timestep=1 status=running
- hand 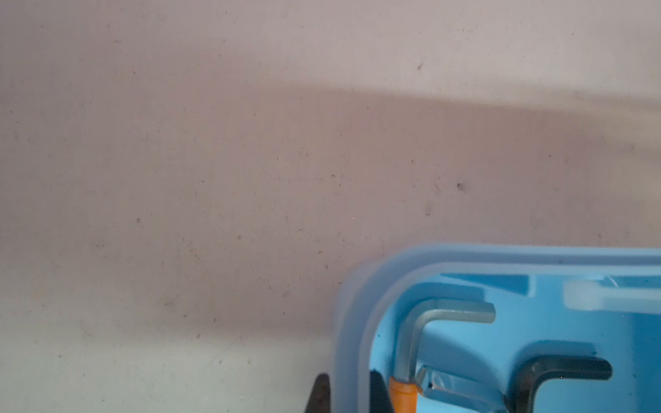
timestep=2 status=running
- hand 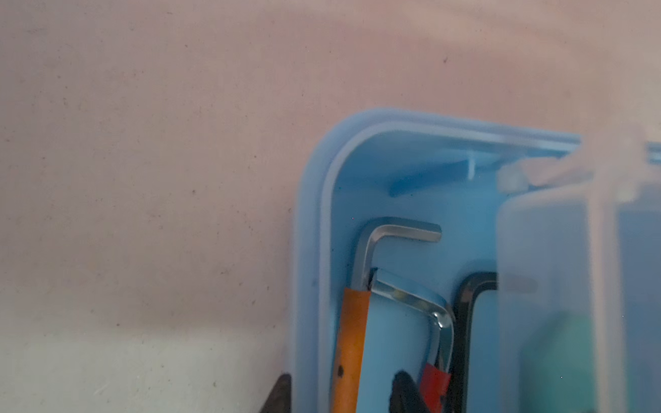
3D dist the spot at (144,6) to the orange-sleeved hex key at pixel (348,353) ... 16 cm
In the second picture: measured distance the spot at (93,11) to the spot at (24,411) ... 14 cm
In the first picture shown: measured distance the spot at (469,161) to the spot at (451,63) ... 4 cm
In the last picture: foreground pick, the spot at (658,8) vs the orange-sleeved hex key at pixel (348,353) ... the orange-sleeved hex key at pixel (348,353)
